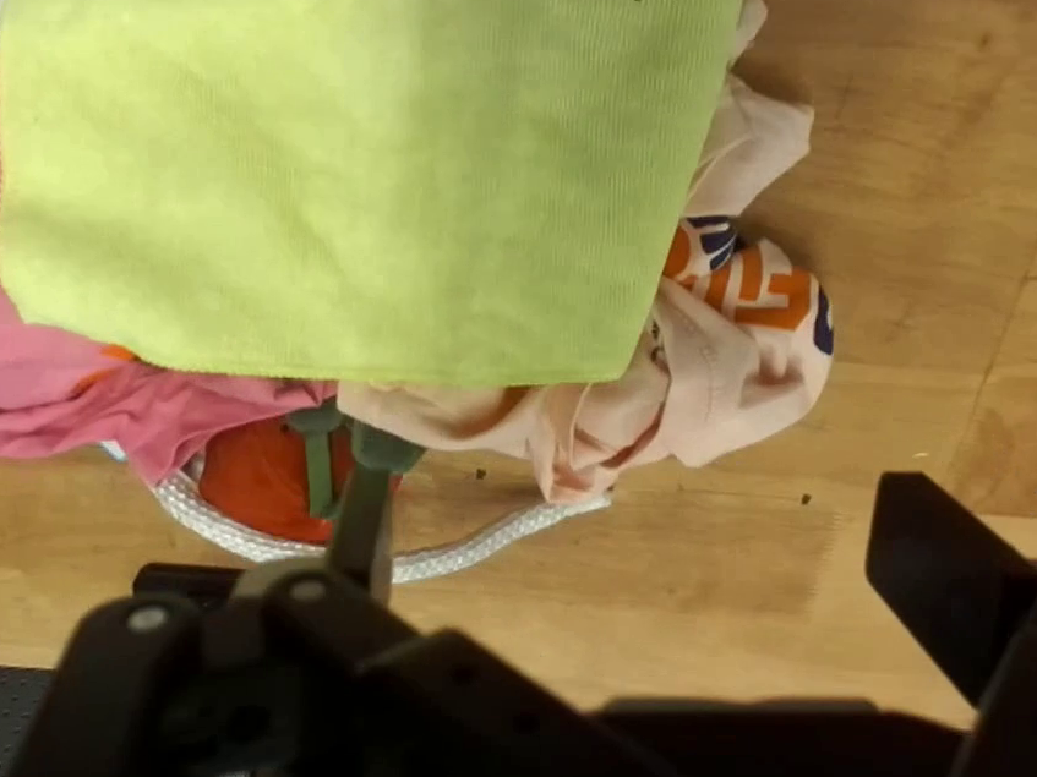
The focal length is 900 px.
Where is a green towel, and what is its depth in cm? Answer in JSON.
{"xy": [349, 138], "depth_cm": 30.1}
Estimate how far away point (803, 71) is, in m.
0.351
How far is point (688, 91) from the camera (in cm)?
29.4
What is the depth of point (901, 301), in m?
0.396
